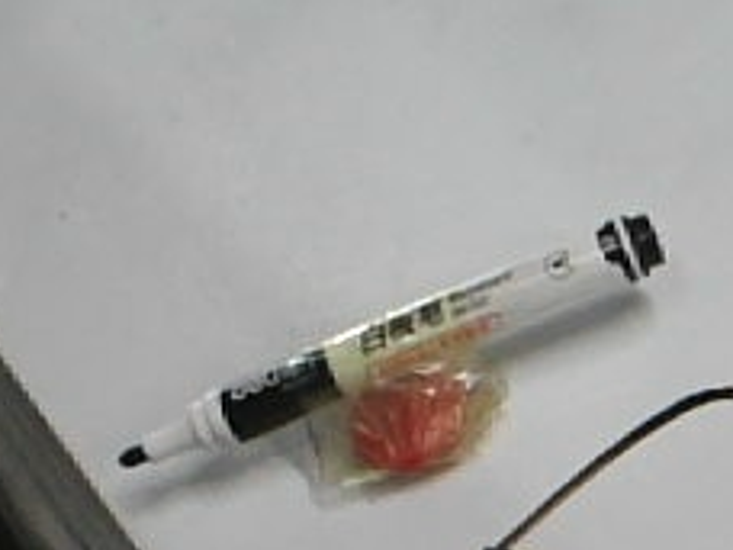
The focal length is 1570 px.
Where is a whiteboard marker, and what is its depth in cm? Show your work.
Position in the image: (551, 284)
Endpoints: (120, 460), (654, 239)
Size in pixels = sqrt((654 - 120)**2 + (460 - 239)**2) = 578 px
Actual size ~ 14.3 cm
Depth = focal length * actual size / size in pixels = 1570 * 14.3 / 578 = 38.8 cm
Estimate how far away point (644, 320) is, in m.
0.374
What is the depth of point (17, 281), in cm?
45.0
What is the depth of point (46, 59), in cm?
50.1
